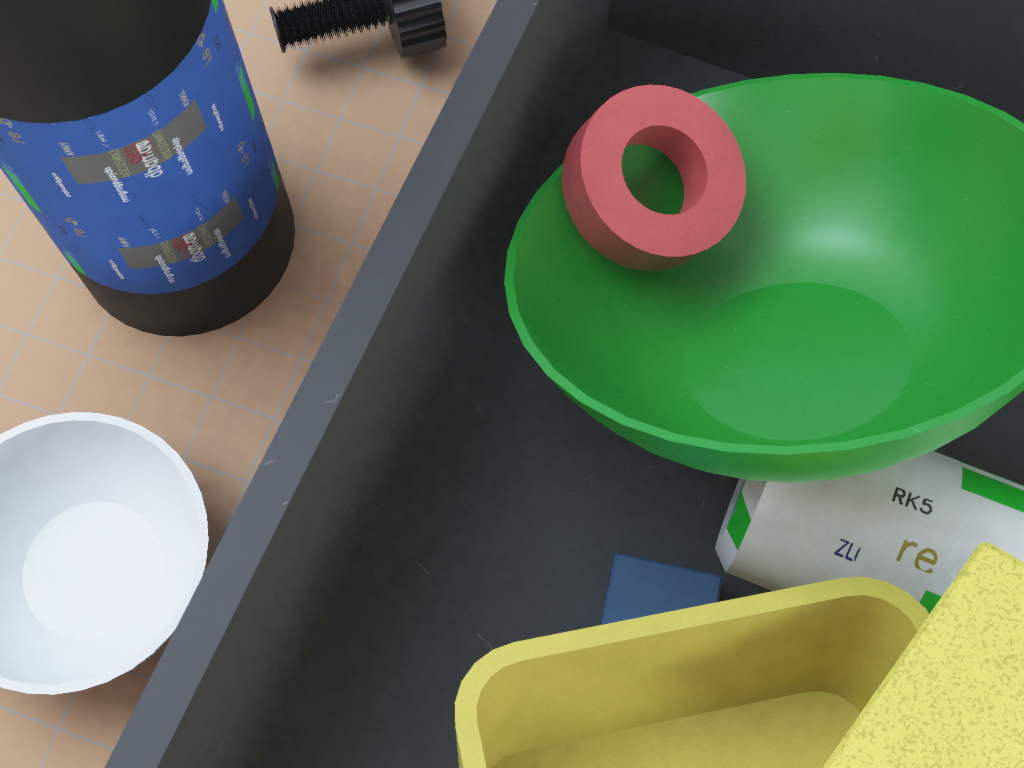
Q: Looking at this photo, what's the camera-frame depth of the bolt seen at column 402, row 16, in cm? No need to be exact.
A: around 53 centimetres
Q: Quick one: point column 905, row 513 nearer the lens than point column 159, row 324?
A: yes
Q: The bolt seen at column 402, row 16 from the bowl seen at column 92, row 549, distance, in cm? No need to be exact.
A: around 24 centimetres
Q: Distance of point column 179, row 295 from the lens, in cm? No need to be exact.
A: around 48 centimetres
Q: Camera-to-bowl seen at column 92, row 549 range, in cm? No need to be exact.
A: around 48 centimetres
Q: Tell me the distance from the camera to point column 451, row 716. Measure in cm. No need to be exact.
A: around 46 centimetres
